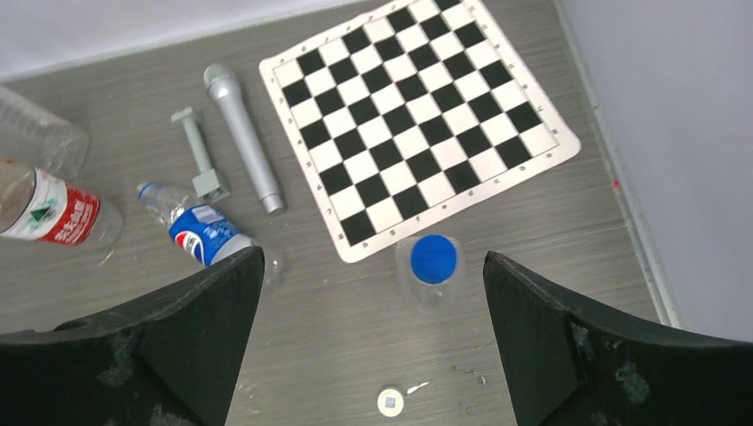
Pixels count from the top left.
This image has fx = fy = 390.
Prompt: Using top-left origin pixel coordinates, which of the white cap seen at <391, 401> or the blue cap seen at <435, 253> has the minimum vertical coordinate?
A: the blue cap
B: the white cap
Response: A

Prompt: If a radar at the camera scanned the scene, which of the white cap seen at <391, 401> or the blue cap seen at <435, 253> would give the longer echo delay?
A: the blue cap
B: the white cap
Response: B

